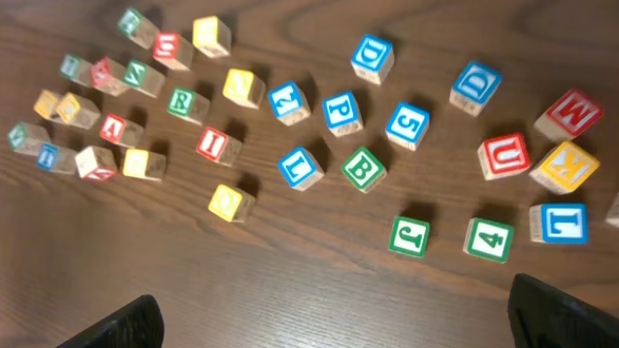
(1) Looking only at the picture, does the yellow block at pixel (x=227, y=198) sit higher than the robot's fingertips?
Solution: yes
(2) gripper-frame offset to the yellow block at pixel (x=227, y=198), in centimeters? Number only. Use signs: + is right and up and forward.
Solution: -9.9, -8.2, +23.8
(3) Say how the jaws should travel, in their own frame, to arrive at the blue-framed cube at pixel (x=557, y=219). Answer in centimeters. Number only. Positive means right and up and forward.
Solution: +18.1, -6.1, +15.9
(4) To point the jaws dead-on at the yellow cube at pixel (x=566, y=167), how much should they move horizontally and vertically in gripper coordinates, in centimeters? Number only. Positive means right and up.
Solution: +19.0, -2.4
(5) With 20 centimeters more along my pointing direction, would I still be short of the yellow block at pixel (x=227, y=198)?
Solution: yes
